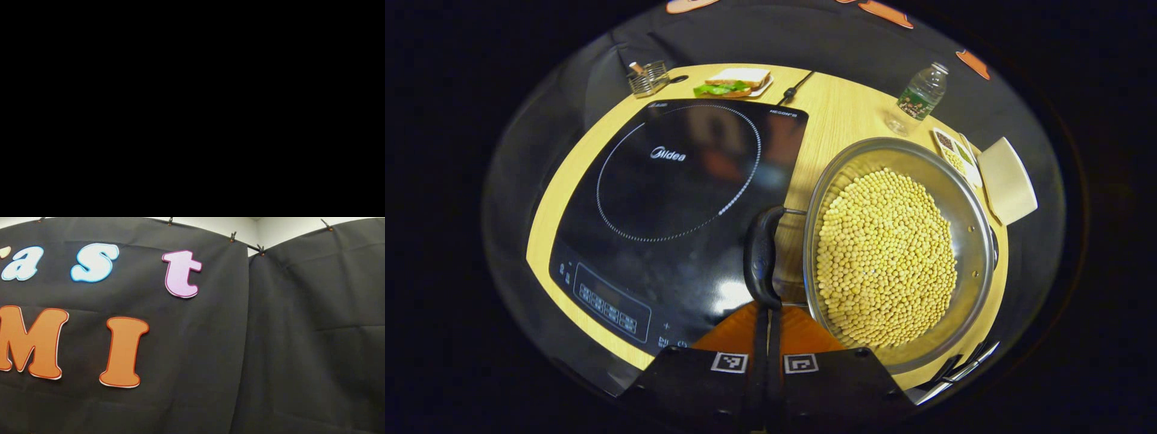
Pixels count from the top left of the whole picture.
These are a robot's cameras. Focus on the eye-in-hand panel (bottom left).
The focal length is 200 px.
From the camera's point of view, is the spot at (249,418) or the spot at (222,295) farther away?
Answer: Looks like the spot at (222,295).
Are the camera and the spot at (191,312) separated by more than 100 cm?
Answer: No.
What's the z-distance of the spot at (163,280) from the camera?
Answer: It's 77.6 cm away.
Compute the depth of the spot at (35,396) in camera coordinates.
Answer: About 51.3 cm from the camera.
Now determine: the spot at (323,375) or the spot at (311,248), which is farther from the camera?
Answer: The spot at (311,248) lies farther out.
